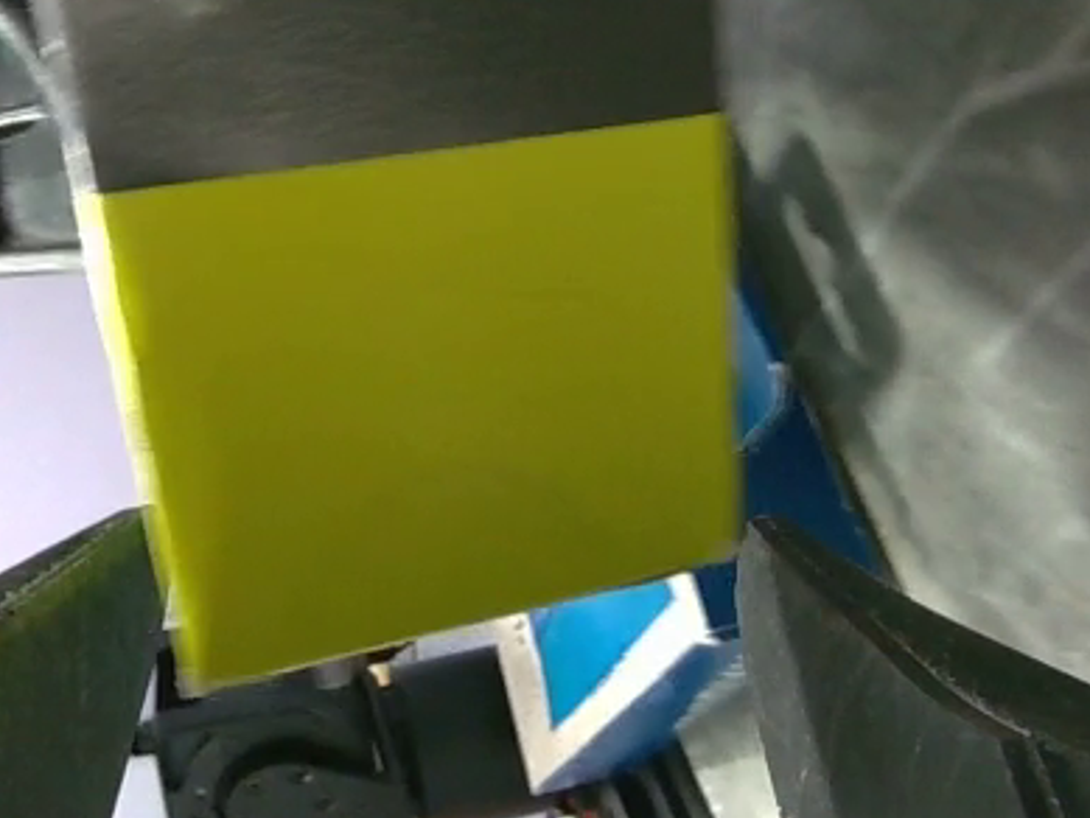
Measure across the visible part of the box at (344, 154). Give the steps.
True span ≈ 5.3 cm
Opposite edges: (79, 216), (713, 69)
Apparent span = √((713 - 79)² + (216 - 69)²) = 651 px
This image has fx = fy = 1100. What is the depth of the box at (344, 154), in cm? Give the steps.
Distance from the camera = focal length × true span / apparent span = 1100 × 5.3 / 651 = 9.0 cm
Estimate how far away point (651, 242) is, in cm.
9.5
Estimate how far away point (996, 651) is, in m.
0.094
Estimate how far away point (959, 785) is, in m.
0.078
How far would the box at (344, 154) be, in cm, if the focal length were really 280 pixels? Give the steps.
Distance from the camera = focal length × true span / apparent span = 280 × 5.3 / 651 = 2.3 cm
